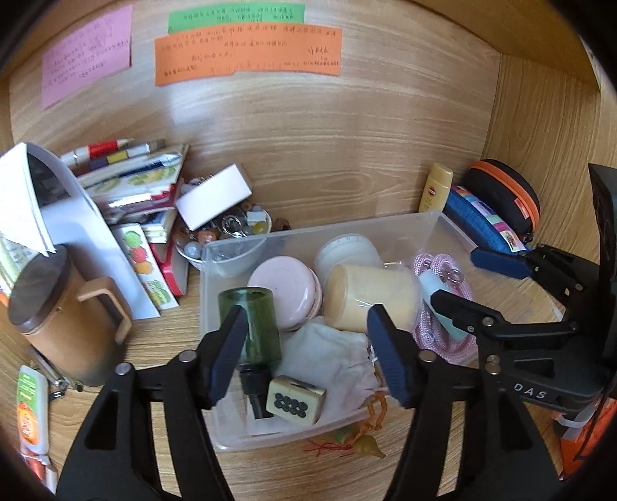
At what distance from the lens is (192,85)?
7.36 inches

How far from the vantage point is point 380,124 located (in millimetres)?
280

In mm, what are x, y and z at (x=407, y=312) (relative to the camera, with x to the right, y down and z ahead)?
(76, 48, 167)

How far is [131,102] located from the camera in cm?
16.9

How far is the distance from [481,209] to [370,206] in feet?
0.600

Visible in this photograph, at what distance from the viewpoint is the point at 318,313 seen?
7.36 inches

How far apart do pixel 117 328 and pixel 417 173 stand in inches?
17.98

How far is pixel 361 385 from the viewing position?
145 mm

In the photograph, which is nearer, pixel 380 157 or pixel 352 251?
pixel 352 251

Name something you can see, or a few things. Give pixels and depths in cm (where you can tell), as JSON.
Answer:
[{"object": "clear bin", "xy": [347, 231]}, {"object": "tile", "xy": [295, 401], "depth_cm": 12.3}]

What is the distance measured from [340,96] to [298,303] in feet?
0.792

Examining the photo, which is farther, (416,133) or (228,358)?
(416,133)

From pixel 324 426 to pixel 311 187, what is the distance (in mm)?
279

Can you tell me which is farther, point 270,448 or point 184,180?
point 184,180

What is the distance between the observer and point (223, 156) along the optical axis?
0.252 meters

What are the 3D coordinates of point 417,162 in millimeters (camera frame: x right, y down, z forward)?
(176, -140, 335)

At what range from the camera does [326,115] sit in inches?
10.06

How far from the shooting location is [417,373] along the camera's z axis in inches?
2.70
